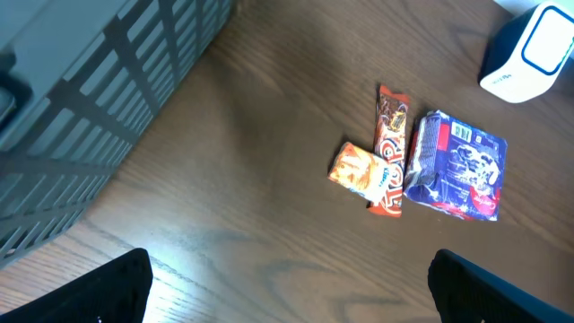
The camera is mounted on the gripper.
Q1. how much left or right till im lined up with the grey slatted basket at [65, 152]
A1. left 13.6 cm

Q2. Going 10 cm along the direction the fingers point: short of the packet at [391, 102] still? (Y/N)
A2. Y

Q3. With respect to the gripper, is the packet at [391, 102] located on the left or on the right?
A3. right

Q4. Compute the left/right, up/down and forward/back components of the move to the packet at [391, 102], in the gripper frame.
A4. right 14.4 cm, down 3.2 cm and forward 33.4 cm

